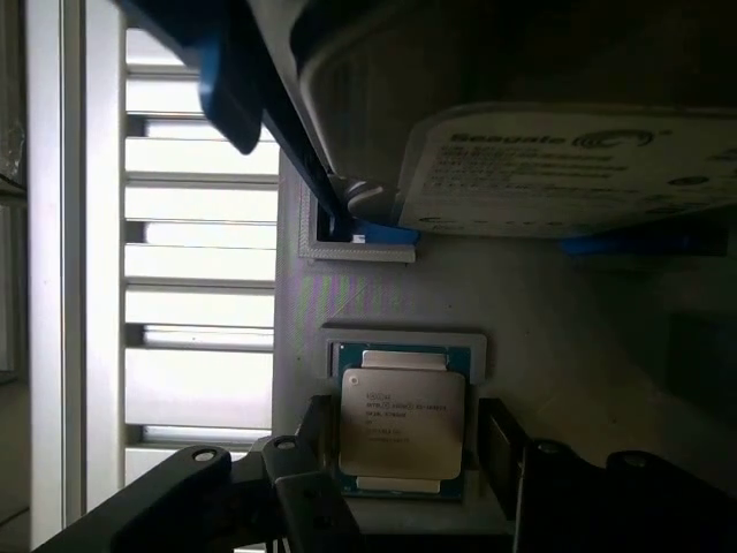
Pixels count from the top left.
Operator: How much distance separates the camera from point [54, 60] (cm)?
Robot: It's roughly 16.9cm from the lens.
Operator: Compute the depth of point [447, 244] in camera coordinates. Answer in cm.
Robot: 16.3cm.
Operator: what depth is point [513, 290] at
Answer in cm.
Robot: I'd say 16.3cm.
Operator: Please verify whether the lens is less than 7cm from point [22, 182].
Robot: No.
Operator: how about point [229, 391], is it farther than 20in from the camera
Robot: No.
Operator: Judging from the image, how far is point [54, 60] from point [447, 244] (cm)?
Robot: Looks like 16.2cm.
